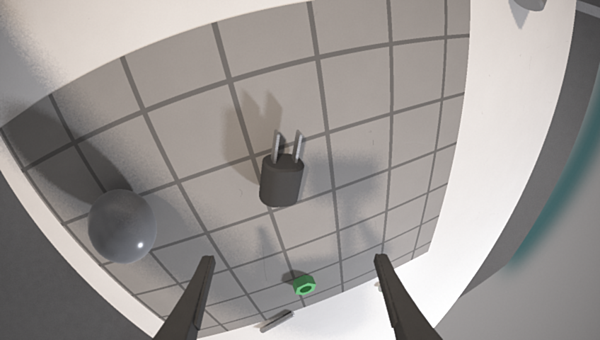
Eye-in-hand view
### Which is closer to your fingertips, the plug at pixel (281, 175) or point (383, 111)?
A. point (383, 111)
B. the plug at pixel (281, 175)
B.

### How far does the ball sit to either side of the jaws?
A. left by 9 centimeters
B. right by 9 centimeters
A.

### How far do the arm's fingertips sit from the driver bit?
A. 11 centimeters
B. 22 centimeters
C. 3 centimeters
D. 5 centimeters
B.

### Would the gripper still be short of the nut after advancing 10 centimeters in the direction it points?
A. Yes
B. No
B.

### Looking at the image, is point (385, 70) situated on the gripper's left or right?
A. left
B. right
B.

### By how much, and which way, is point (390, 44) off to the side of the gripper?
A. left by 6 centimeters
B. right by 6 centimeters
B.

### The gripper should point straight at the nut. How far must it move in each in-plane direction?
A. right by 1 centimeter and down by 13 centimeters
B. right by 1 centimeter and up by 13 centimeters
A.

